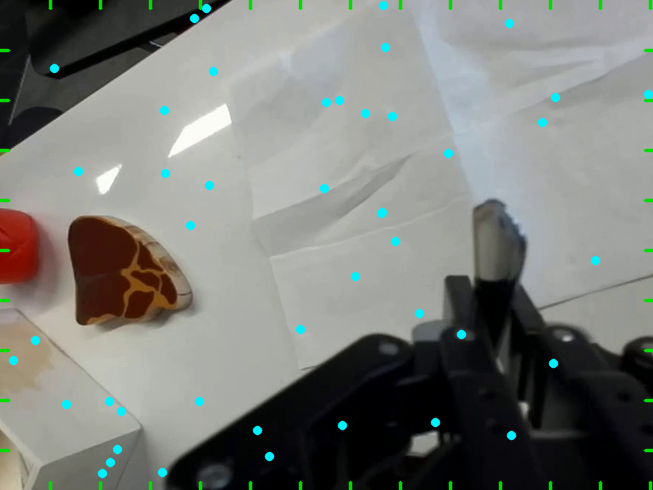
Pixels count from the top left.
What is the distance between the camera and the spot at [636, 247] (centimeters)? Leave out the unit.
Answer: 19.8
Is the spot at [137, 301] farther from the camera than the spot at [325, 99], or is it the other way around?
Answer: spot at [137, 301]
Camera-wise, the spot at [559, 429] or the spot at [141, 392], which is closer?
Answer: spot at [559, 429]
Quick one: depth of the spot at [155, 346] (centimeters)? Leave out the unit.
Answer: 32.5
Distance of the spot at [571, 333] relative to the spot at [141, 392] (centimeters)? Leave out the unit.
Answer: 27.5
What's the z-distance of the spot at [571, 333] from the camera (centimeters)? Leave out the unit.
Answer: 12.3
